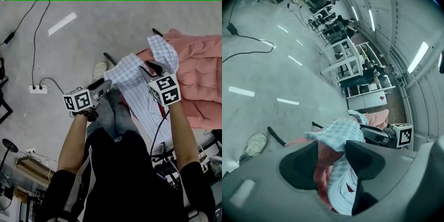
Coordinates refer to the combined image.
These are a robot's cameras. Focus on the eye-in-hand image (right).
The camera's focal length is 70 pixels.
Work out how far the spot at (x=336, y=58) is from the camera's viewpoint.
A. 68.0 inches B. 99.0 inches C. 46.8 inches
B
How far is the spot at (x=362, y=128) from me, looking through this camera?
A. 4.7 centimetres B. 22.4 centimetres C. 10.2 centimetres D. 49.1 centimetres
B
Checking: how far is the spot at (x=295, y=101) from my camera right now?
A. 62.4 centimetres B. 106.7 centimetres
A
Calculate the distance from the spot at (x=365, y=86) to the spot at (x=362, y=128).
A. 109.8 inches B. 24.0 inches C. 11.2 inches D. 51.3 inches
A
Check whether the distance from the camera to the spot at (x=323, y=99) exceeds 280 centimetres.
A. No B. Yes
A
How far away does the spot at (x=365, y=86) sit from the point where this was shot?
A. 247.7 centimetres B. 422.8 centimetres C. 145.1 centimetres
A
